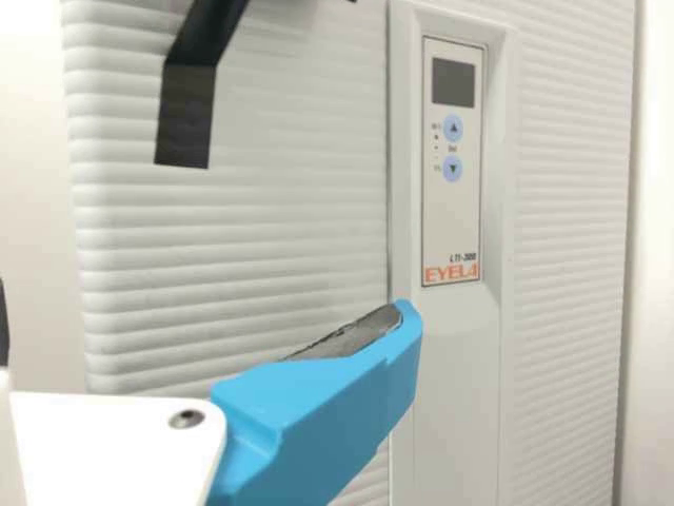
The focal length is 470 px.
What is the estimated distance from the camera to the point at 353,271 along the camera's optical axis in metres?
0.188

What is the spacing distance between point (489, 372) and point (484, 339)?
17 millimetres

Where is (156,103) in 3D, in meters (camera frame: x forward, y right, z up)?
(0.150, -0.056, 0.047)

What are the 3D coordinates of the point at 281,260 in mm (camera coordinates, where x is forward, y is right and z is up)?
(174, -20, -3)

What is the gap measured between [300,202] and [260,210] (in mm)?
16

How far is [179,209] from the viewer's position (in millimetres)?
155

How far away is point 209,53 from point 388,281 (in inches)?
4.25

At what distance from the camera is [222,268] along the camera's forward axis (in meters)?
0.164

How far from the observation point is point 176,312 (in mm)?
157

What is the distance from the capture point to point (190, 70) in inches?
6.00

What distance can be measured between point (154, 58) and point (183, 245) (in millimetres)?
59

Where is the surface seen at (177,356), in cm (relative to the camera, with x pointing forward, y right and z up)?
(15.9, -5.3, -3.5)

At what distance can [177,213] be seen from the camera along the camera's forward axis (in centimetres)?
15.5

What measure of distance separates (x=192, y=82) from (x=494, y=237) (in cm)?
14.9

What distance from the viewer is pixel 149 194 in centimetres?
15.1

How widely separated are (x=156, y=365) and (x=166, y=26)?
0.352 ft

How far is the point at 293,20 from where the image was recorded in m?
0.168

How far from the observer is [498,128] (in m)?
0.220
